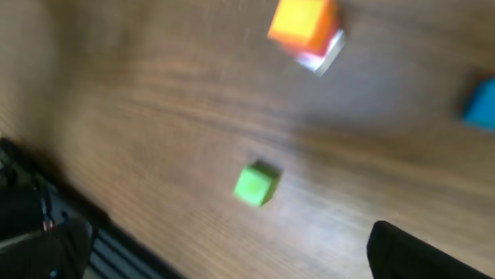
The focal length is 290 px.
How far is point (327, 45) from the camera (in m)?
0.20
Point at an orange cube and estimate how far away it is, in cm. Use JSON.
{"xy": [301, 15], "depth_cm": 17.3}
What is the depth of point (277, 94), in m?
0.25
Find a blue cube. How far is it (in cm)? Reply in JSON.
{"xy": [490, 106], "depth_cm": 16.7}
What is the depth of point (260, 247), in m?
0.27
